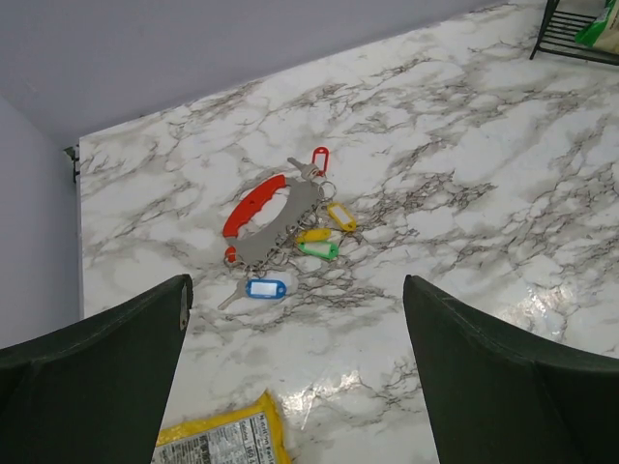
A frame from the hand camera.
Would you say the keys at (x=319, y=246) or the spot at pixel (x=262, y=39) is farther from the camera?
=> spot at pixel (x=262, y=39)
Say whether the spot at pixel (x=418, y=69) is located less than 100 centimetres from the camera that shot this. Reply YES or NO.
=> YES
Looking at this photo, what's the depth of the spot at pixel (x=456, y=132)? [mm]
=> 529
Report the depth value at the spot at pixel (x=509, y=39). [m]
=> 0.600
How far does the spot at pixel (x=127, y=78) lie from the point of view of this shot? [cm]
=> 56.3
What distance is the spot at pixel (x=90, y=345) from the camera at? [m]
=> 0.083
